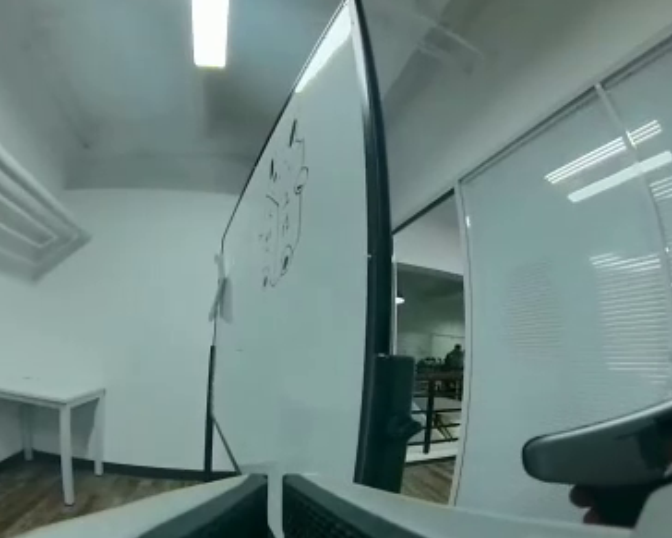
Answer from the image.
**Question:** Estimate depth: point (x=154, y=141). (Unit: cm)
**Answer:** 242.9 centimetres

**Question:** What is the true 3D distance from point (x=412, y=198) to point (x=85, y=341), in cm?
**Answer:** 309.1 centimetres

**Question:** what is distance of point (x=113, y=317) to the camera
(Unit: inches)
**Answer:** 70.4 inches

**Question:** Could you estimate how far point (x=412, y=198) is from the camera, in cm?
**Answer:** 262.8 centimetres

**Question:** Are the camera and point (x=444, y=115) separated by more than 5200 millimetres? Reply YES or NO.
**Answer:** NO

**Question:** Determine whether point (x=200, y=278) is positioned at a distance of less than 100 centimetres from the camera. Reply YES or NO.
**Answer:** NO

